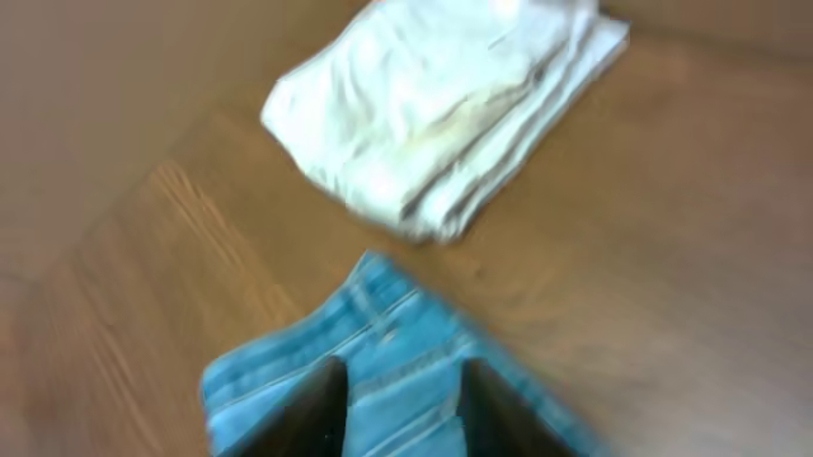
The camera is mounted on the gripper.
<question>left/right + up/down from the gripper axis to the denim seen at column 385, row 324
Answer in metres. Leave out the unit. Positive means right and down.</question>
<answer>[-0.013, 0.112]</answer>
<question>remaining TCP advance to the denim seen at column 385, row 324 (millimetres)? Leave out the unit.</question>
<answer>164</answer>
